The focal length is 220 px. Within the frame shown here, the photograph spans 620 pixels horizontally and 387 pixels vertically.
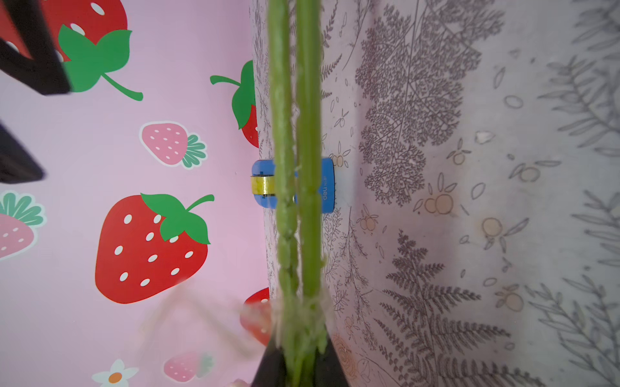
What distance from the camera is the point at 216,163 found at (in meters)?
0.392

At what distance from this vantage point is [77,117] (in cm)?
30.1

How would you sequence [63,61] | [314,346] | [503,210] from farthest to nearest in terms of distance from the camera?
[63,61]
[503,210]
[314,346]

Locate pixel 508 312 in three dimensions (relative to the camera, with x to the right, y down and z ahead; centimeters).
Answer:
(9.8, 4.9, 10.2)

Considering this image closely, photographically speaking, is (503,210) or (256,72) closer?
(503,210)

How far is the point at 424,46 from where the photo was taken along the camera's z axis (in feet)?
0.388

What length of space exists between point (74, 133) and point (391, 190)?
1.359 feet

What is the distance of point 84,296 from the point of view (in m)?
0.330

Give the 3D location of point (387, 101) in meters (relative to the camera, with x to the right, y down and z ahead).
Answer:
(0.056, -0.061, 0.142)

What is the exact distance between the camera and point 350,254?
0.200 metres

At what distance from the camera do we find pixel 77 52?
0.974ft

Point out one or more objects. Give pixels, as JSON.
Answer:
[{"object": "green stems", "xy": [309, 133]}]

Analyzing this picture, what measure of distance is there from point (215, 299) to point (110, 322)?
6.37 inches

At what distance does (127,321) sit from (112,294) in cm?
5.3

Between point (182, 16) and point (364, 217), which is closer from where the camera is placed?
point (364, 217)

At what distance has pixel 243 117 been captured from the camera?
40.2cm

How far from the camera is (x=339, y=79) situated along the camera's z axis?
179 millimetres

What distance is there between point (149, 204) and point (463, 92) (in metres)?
0.420
